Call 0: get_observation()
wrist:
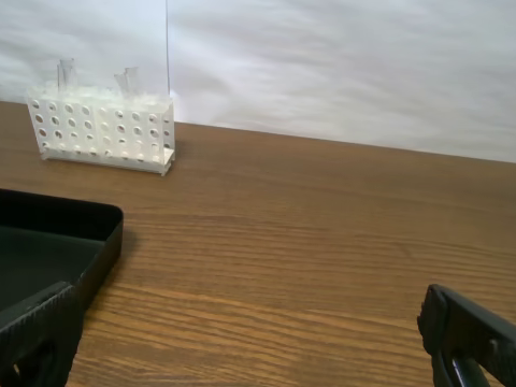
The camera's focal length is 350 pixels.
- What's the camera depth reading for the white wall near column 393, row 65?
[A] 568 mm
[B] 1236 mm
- [A] 568 mm
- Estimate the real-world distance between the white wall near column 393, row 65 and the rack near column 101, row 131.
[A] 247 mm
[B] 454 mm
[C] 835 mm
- [B] 454 mm
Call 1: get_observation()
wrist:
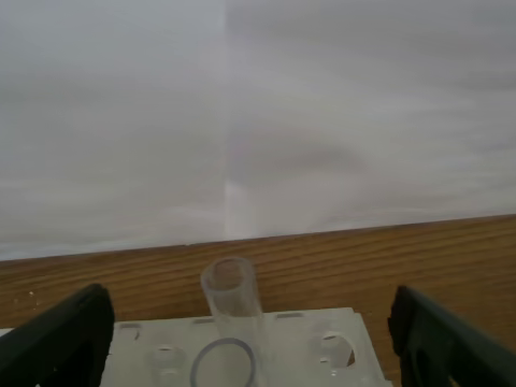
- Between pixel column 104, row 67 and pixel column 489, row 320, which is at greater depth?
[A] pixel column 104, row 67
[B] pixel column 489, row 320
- [B] pixel column 489, row 320
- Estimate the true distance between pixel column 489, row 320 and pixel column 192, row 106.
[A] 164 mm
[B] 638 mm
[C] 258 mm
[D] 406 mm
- [C] 258 mm
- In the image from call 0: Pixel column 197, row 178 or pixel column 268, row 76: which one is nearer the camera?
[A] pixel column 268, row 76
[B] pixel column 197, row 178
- [B] pixel column 197, row 178
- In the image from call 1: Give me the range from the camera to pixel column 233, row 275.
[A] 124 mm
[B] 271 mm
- [B] 271 mm
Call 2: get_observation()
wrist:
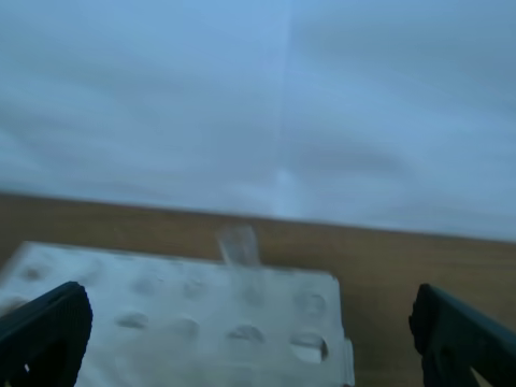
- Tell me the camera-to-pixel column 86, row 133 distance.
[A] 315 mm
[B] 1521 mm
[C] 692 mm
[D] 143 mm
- [A] 315 mm
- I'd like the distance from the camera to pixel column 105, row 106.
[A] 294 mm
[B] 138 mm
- [A] 294 mm
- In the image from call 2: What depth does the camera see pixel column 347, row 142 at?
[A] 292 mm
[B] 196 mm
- [A] 292 mm
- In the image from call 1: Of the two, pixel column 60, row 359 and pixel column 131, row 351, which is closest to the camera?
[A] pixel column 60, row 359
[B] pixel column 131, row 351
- [A] pixel column 60, row 359
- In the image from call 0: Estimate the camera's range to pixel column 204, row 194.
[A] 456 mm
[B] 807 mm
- [A] 456 mm
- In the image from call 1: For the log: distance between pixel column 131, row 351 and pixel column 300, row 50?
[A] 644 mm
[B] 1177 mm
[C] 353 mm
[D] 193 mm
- [D] 193 mm
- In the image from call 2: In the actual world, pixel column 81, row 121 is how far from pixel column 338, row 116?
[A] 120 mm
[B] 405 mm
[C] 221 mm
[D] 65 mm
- [C] 221 mm
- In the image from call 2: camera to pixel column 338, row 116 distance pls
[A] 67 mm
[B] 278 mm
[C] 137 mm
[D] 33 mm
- [B] 278 mm
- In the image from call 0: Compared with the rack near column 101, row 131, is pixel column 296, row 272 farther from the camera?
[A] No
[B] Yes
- [A] No
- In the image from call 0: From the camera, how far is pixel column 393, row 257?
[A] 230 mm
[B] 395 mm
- [B] 395 mm
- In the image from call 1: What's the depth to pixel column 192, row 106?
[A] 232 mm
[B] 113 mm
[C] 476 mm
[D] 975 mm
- [A] 232 mm
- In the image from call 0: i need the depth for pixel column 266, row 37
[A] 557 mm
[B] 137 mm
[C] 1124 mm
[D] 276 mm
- [A] 557 mm
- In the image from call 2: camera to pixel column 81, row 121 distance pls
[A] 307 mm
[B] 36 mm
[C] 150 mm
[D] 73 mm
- [A] 307 mm
